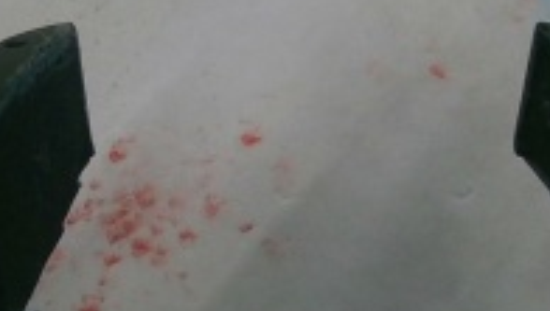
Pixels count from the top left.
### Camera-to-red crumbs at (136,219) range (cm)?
13.9 cm

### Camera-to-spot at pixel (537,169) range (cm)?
10.2 cm

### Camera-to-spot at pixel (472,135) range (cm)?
13.2 cm

